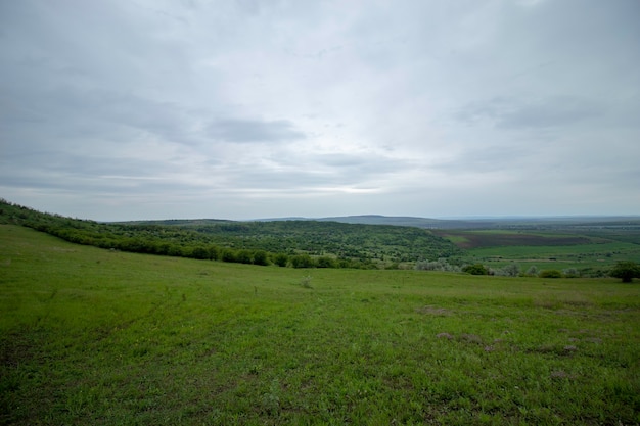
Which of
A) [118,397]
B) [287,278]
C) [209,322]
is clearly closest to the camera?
[118,397]

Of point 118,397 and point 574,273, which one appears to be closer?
point 118,397

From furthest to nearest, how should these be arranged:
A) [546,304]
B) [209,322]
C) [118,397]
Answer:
[546,304]
[209,322]
[118,397]

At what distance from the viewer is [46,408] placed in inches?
300

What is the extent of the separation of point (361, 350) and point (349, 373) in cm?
196

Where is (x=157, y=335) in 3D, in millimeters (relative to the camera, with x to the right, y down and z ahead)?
(-8232, 6233, 13117)

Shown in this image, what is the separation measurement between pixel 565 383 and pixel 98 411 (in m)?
13.9

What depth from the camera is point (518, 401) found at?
7.12 meters

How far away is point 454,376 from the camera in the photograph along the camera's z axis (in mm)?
8469

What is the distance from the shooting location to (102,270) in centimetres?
2705

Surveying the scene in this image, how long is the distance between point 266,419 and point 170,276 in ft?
87.4

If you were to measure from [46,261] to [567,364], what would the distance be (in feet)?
138

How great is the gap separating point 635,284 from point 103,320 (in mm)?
58775

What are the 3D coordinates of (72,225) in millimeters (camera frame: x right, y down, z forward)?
(-75077, 3715, 78188)

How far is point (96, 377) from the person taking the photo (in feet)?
30.9

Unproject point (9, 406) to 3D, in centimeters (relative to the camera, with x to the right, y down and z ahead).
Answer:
(-906, 564, 754)

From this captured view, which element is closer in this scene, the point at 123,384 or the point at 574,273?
the point at 123,384

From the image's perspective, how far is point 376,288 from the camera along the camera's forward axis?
29.5 metres

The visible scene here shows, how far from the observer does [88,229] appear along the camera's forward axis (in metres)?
76.6

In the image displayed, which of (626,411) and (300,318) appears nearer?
(626,411)

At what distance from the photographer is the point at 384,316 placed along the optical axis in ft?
54.2

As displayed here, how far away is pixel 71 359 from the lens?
10.6 meters

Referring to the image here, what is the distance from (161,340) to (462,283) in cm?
3677
